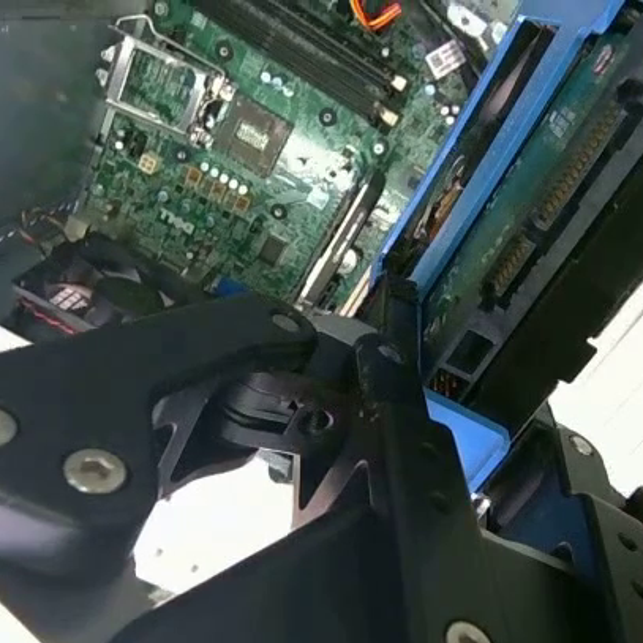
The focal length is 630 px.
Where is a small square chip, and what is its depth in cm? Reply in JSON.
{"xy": [253, 135], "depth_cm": 41.7}
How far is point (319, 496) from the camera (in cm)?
10.3
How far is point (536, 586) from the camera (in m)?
0.084
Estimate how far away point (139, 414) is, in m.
0.076
